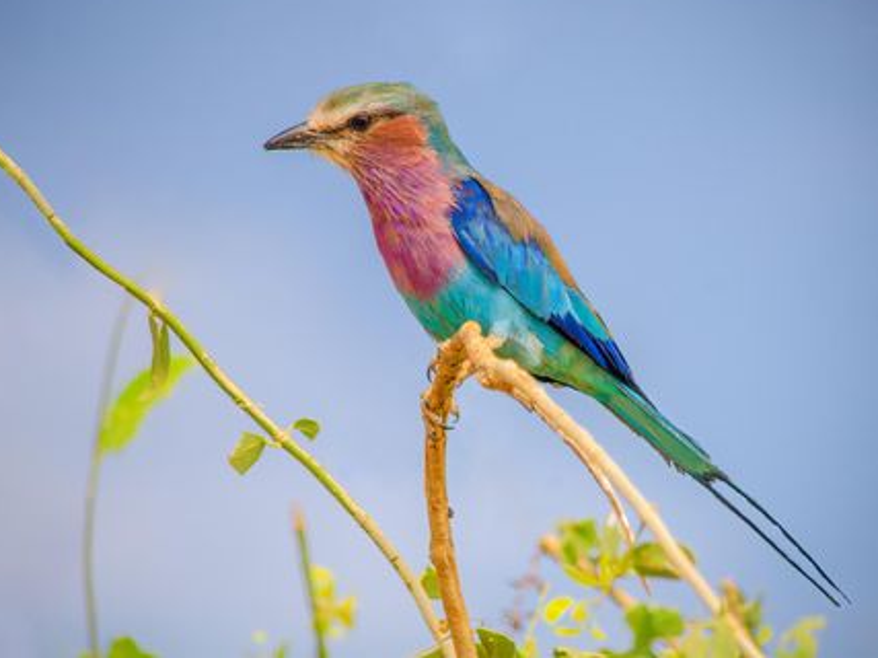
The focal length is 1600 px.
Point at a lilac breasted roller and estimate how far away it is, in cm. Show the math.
Location: (494, 268)
Edges: (325, 99), (835, 601)
Apparent size = √((835 - 325)² + (601 - 99)²) = 716 px
True size ≈ 33.5 cm
Distance = focal length · true size / apparent size = 1600 · 33.5 / 716 = 74.9 cm
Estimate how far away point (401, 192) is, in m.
0.752
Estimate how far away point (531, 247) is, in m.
0.763
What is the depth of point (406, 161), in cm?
76.2
